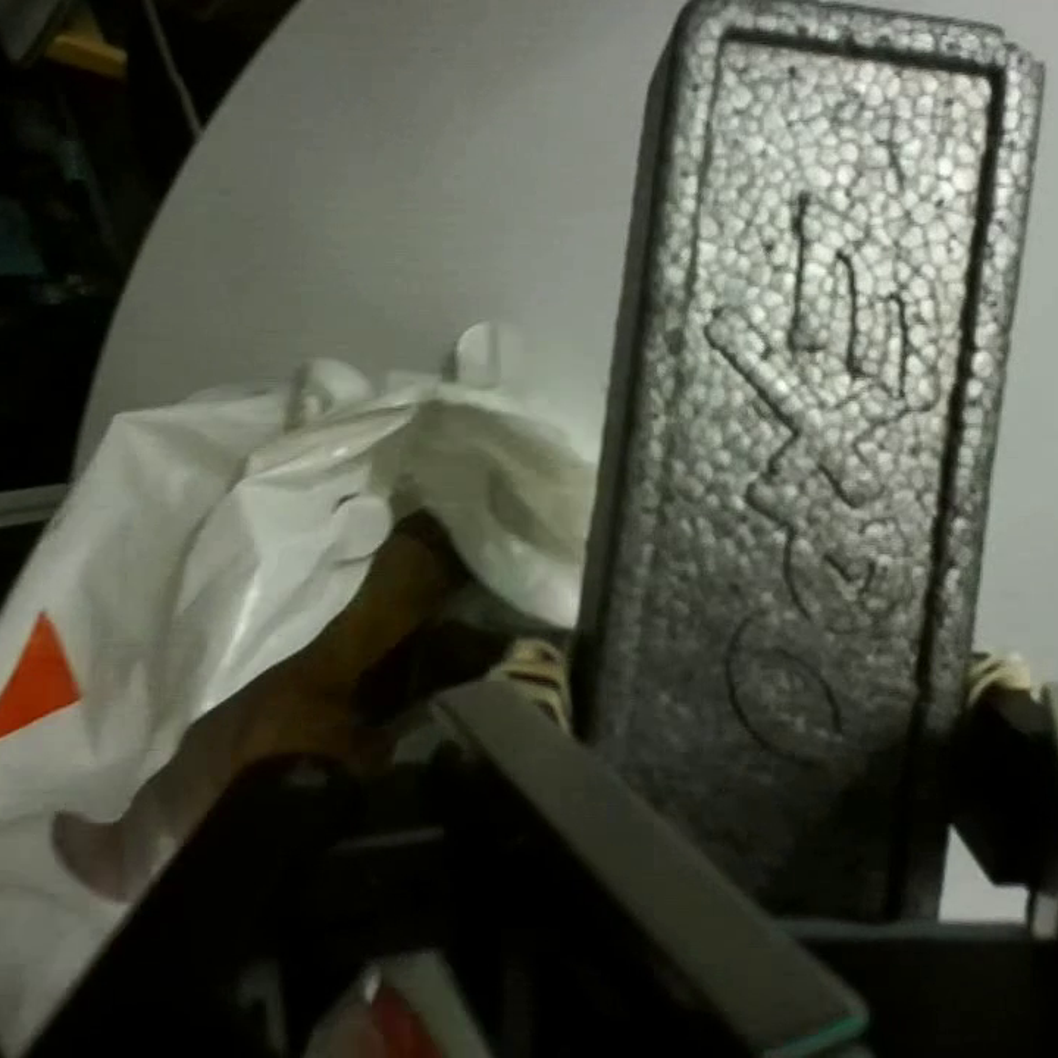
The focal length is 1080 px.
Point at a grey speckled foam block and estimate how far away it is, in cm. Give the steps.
Pixel: (847, 115)
Edge pixels: (608, 432), (987, 481)
Size in the image = sqrt((987 - 608)^2 + (481 - 432)^2) = 382 px
Actual size: about 4.7 cm
Depth = focal length * actual size / size in the image = 1080 * 4.7 / 382 = 13.3 cm
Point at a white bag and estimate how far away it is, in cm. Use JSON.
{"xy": [246, 490], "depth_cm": 28.7}
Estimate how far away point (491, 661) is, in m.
0.34
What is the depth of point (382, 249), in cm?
38.3
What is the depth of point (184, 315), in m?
0.47
